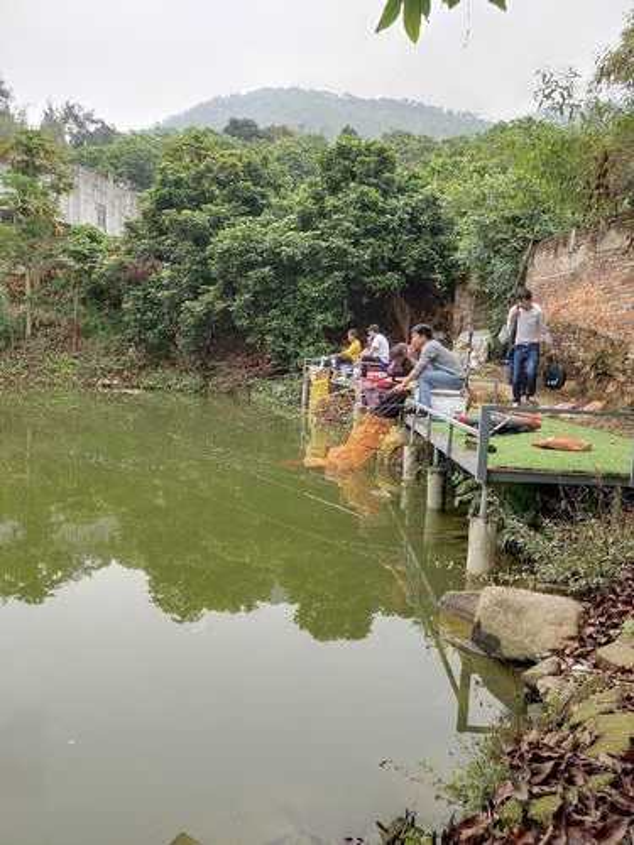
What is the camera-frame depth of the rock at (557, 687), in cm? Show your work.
Edges: (536, 688), (573, 688)
Actual size parallel to the image plane ≈ 19.8 cm
Size in pixels = 573 - 536 = 37 px
Focal length ≈ 800 px
Distance from the camera = focal length * actual size / size in pixels = 800 * 19.8 / 37 = 428.1 cm
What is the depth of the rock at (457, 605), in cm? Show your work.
Edges: (438, 603), (477, 603)
Actual size parallel to the image plane ≈ 29.3 cm
Size in pixels = 477 - 438 = 39 px
Distance from the camera = focal length * actual size / size in pixels = 800 * 29.3 / 39 = 601.0 cm
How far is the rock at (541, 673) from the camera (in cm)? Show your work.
Edges: (523, 681), (560, 661)
Actual size parallel to the image plane ≈ 24.2 cm
Size in pixels = sqrt((560 - 523)^2 + (681 - 661)^2) = 42 px
Distance from the camera = focal length * actual size / size in pixels = 800 * 24.2 / 42 = 461.0 cm
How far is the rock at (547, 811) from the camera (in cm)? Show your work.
Edges: (527, 807), (560, 807)
Actual size parallel to the image plane ≈ 11.7 cm
Size in pixels = 560 - 527 = 33 px
Distance from the camera = focal length * actual size / size in pixels = 800 * 11.7 / 33 = 283.6 cm
